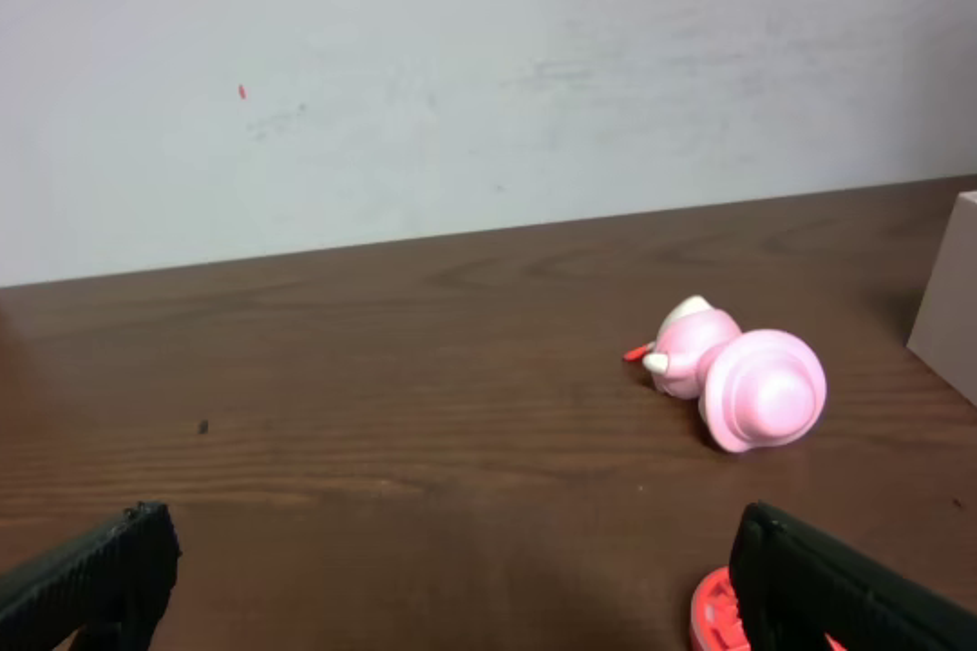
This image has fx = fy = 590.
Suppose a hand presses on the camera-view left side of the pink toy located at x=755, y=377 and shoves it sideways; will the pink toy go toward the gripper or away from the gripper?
away from the gripper
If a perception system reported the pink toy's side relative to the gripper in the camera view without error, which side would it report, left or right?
right
